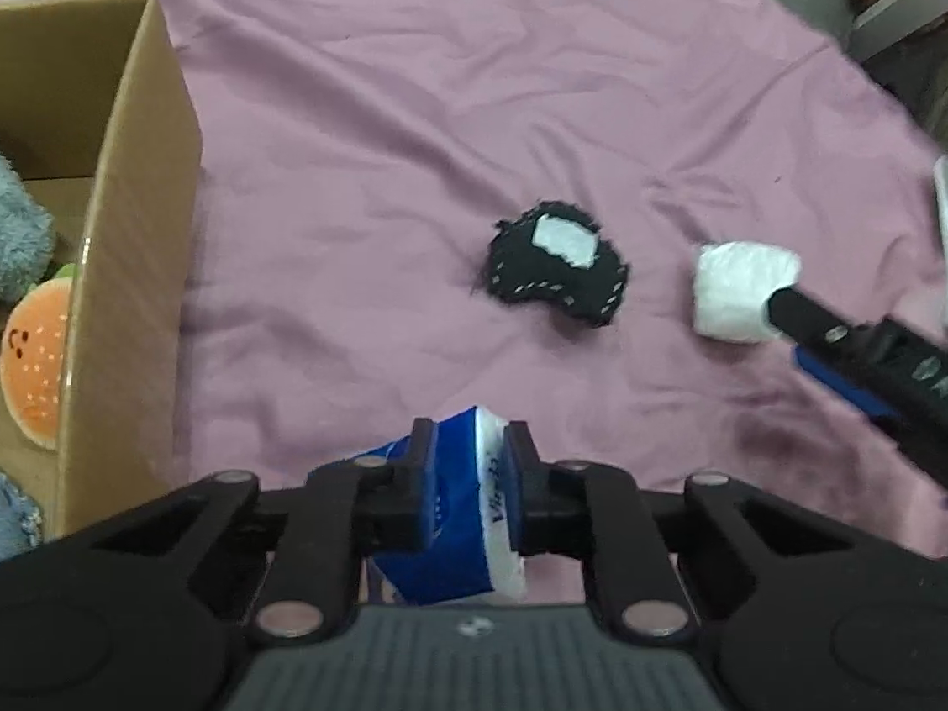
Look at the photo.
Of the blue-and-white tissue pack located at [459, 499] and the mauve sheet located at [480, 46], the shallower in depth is the blue-and-white tissue pack.
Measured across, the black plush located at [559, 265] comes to 5.4 centimeters.
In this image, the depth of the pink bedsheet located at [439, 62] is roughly 29.0 centimeters.
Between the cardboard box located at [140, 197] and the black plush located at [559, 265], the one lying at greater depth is the black plush.
